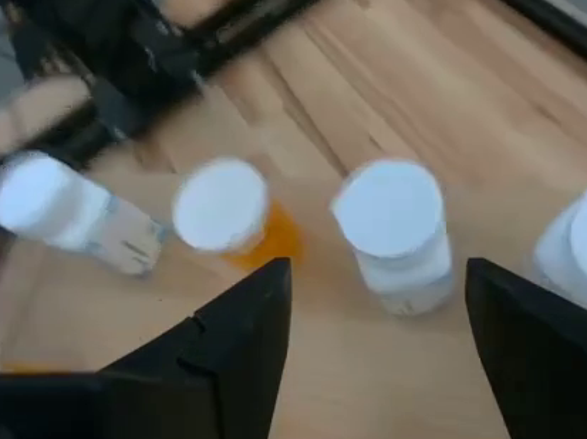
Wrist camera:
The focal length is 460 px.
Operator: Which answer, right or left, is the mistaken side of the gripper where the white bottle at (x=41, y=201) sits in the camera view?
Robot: Right.
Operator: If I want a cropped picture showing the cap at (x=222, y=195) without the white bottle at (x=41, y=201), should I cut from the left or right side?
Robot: Left.
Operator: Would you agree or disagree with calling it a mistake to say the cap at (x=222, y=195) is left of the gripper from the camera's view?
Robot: Disagree.
